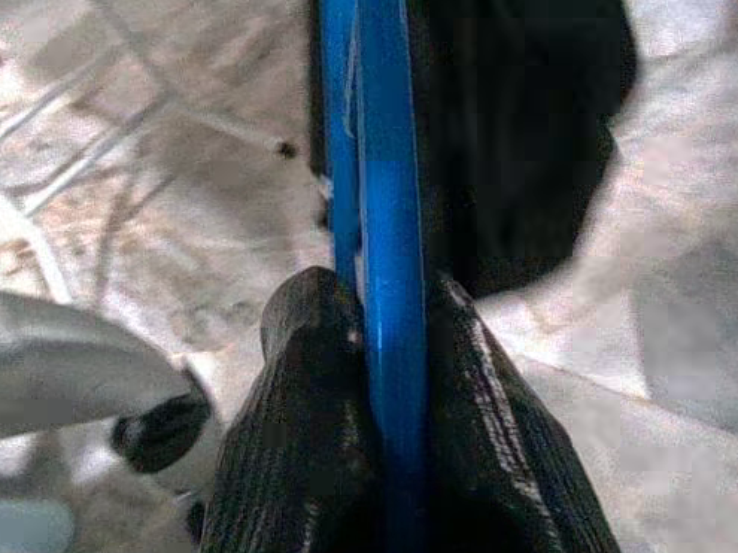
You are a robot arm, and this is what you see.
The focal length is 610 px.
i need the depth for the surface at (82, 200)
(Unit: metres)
1.123
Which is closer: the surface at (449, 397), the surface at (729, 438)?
surface at (449, 397)
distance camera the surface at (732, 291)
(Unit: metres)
0.848
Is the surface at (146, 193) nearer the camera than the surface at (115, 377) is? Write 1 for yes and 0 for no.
0
